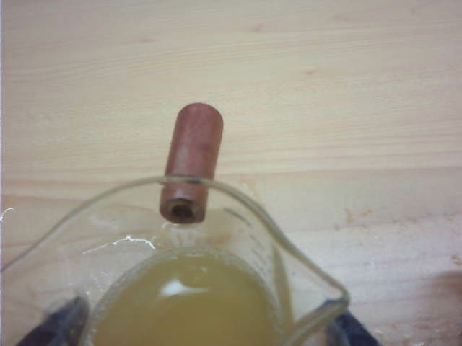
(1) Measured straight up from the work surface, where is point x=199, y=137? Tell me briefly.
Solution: It's 4.4 cm up.
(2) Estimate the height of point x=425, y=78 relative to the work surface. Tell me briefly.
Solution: Its height is 0.0 cm.
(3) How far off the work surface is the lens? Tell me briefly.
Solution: The camera is at 11.5 cm.
